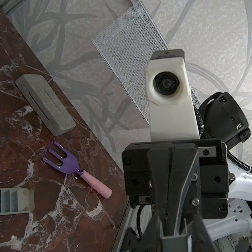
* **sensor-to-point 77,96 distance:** 755 mm
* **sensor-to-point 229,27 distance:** 564 mm
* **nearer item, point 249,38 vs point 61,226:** Point 61,226
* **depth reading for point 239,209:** 380 mm
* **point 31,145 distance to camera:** 486 mm
